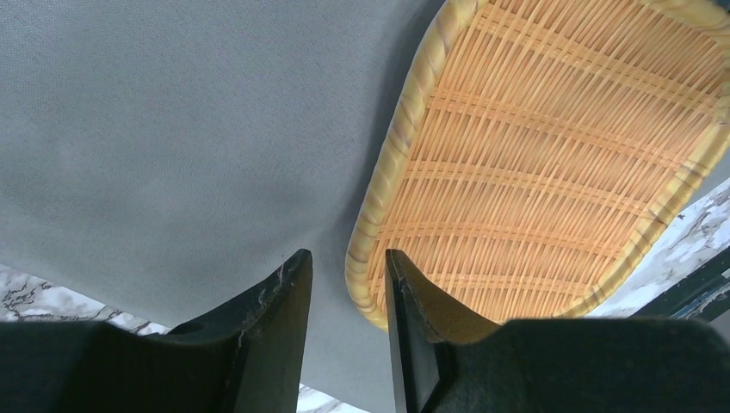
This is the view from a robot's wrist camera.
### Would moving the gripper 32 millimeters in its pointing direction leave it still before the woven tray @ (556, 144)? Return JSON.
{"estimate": true}

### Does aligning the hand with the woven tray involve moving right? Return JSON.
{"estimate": true}

